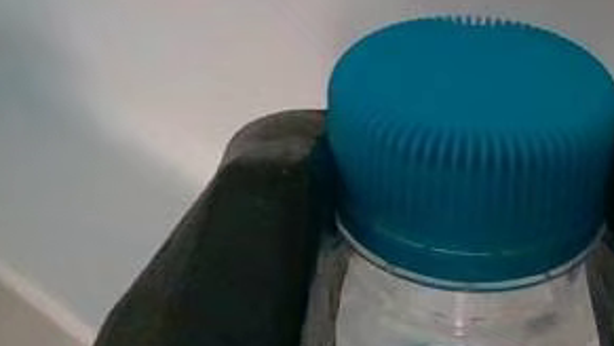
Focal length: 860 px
1. What does the blue cap measure across?
For the blue cap, the width is 26 millimetres.
2. Let me check the distance from the blue cap at (469, 125) to the bottle at (488, 216).
The Euclidean distance from the blue cap at (469, 125) to the bottle at (488, 216) measures 8 millimetres.
